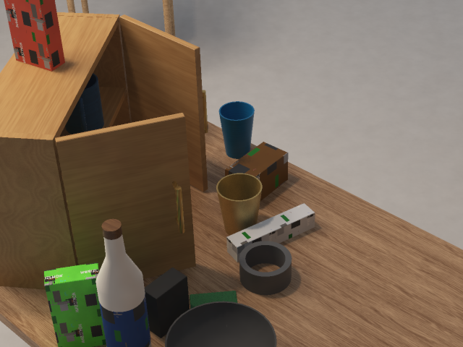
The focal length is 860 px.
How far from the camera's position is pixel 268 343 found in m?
1.465

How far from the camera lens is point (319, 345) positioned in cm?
150.6

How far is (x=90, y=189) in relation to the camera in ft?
4.891

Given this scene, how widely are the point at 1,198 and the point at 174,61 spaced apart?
44.6 cm

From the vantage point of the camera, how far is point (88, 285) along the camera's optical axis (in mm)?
1431

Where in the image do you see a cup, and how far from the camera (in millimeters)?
[239,210], 1684 millimeters

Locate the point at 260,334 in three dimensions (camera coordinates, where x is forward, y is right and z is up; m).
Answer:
(1.487, 0.050, -0.279)

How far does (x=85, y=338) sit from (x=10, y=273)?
0.741 ft

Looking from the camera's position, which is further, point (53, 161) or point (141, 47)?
point (141, 47)

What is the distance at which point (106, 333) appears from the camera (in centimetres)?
143.0

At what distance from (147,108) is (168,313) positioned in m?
0.524

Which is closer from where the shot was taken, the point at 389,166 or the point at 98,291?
the point at 98,291

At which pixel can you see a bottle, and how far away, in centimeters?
[121, 293], 135.7 centimeters

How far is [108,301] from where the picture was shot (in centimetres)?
136.9

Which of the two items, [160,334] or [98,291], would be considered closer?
[98,291]

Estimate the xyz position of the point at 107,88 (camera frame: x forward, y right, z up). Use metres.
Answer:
(1.872, -0.271, 0.186)

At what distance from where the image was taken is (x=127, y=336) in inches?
55.67

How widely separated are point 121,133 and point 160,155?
8.7 centimetres

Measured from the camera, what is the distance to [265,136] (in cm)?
333.3
